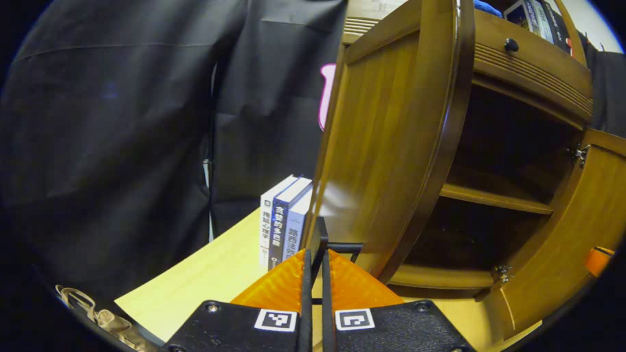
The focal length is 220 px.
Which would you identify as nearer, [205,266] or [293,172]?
[205,266]

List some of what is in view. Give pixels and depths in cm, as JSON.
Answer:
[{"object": "light wooden table", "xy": [208, 285], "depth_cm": 40.9}]

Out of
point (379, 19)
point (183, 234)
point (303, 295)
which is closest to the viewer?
point (303, 295)

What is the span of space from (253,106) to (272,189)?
32.8cm

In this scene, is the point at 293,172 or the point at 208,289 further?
the point at 293,172

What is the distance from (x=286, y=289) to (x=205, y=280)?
46.3 centimetres

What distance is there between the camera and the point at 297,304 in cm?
8.2

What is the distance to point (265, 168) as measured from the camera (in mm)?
765

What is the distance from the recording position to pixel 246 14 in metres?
0.49

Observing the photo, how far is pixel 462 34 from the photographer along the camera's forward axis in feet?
0.21

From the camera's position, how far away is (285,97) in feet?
2.15

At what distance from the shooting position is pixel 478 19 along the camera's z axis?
0.613ft

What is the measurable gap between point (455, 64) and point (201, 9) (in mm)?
662

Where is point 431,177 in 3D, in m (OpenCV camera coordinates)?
(0.060, 0.003, 0.101)

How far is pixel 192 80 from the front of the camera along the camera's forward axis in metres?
0.46

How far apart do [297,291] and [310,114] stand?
65.3 centimetres

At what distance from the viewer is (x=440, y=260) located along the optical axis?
0.51 m

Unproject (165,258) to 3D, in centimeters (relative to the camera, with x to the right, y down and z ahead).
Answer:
(-51.8, 35.1, 60.2)
